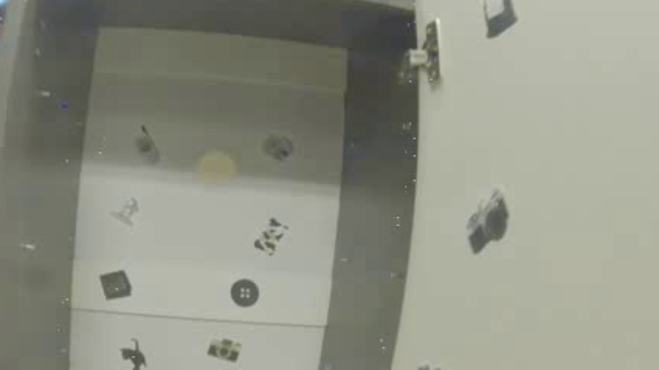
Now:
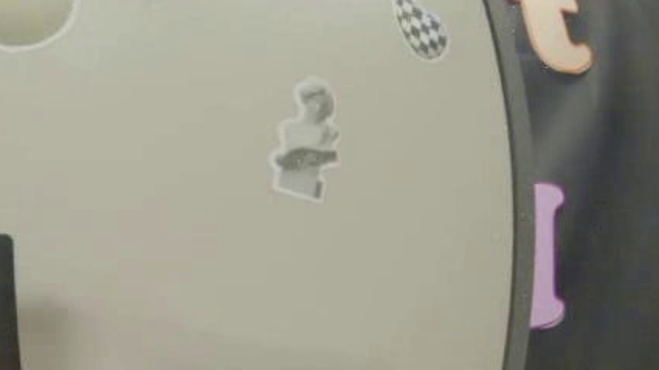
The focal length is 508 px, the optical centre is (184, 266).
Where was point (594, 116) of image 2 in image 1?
hidden
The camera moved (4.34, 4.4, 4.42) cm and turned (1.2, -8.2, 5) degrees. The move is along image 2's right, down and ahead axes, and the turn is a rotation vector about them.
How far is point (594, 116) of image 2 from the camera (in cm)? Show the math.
In image 1: hidden, so can't triangulate
Depth by eye: about 70.6 cm
